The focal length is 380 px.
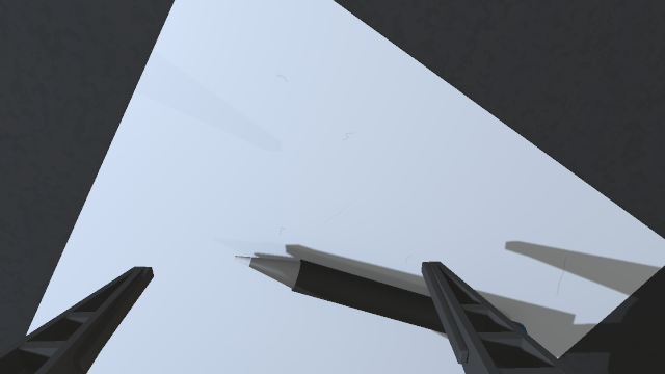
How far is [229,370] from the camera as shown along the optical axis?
0.663ft

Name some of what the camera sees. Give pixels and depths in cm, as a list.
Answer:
- marker (351,291): 16.7 cm

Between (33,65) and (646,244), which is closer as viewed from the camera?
(33,65)

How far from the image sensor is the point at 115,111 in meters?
0.151

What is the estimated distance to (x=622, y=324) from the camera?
0.194m

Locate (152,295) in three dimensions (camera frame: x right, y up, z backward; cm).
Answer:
(-8.7, -5.2, -18.3)

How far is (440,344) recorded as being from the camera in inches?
7.75

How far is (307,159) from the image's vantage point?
0.519 feet

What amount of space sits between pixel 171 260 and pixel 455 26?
156 millimetres

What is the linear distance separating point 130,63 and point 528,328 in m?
0.219

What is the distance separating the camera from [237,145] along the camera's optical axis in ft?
0.511

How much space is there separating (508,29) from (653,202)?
0.104 m

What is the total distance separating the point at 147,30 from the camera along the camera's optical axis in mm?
140

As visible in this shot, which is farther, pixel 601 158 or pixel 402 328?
pixel 402 328

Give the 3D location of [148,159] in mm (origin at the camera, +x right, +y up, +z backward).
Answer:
(-77, 11, -158)

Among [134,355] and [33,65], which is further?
[134,355]

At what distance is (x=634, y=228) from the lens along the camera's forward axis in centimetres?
17.2

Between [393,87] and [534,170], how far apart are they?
7.1 cm
